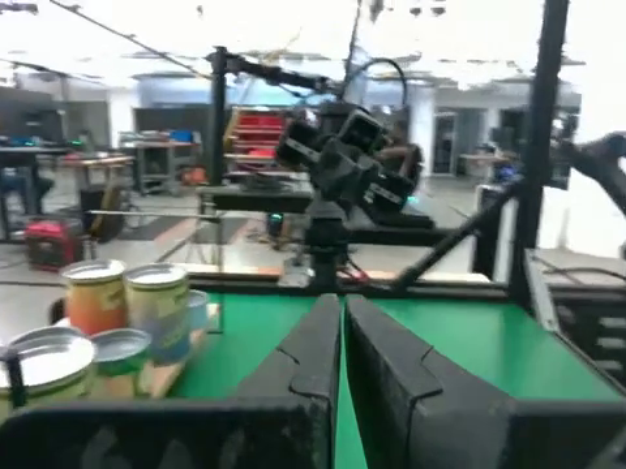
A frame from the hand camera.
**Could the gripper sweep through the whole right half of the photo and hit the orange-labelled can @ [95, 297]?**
no

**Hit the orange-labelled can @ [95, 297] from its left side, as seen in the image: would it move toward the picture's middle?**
yes

